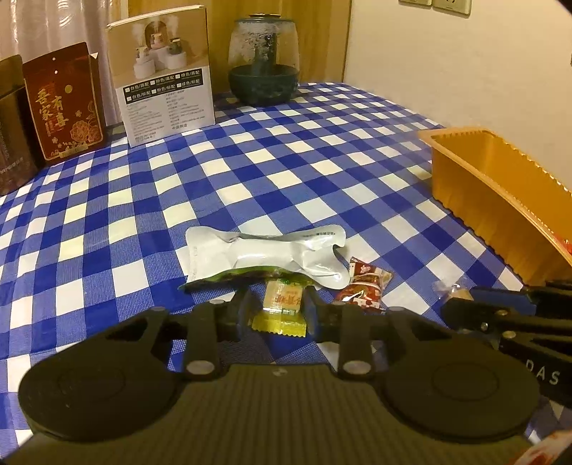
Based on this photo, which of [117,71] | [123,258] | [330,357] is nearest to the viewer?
[330,357]

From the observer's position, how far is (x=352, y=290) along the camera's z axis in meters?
0.16

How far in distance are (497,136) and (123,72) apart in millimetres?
526

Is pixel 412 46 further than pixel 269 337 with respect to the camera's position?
Yes

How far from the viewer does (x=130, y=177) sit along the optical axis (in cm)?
26.9

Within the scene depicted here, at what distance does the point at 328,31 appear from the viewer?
50.6 cm

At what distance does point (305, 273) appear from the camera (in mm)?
162

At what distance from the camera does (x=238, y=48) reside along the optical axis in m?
0.37

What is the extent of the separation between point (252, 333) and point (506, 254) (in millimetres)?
235

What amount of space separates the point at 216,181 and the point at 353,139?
20.3 centimetres

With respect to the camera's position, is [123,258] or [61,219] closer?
[123,258]

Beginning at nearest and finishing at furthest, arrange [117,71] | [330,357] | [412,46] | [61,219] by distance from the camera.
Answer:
[330,357] → [61,219] → [117,71] → [412,46]

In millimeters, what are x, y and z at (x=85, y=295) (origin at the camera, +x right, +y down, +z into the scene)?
(-142, 52, 154)

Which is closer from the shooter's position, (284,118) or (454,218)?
(454,218)

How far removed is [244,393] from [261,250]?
0.12 m

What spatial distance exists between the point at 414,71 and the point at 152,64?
0.50m

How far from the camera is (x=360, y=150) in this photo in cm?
32.6

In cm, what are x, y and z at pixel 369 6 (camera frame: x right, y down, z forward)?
(21.7, -51.9, 44.3)

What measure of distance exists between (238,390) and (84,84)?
40.2 centimetres

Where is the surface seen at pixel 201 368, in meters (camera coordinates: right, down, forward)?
(-0.019, 0.036, 0.059)

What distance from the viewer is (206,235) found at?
18.5 cm

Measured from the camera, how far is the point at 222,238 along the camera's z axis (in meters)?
0.18

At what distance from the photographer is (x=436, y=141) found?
230mm
